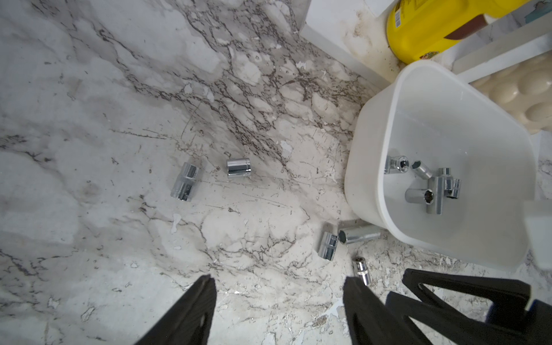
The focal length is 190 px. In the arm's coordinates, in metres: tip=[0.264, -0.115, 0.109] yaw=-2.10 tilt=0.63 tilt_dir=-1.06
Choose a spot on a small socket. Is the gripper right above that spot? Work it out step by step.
Small socket: pixel (361, 270)
Going straight down, the gripper lands at: (242, 238)
Error right in the image ≈ 0.134 m
Error up in the image ≈ -0.043 m
Image right, in the arm's axes = (cos(yaw), sin(yaw)) = (cos(-2.10), sin(-2.10)) = (-0.505, -0.863)
Image up, in the arm's axes = (-sin(yaw), cos(yaw)) = (0.863, -0.505)
Move = error right × image right + error up × image up = 0.134 × (-0.505, -0.863) + (-0.043) × (0.863, -0.505) = (-0.105, -0.094) m
New position = tip + move = (0.264, -0.115) + (-0.105, -0.094) = (0.159, -0.209) m
Distance to move = √((-0.105)² + (-0.094)²) = 0.141 m
Lined up (within 0.02 m)? 0.141 ≥ 0.02, so no
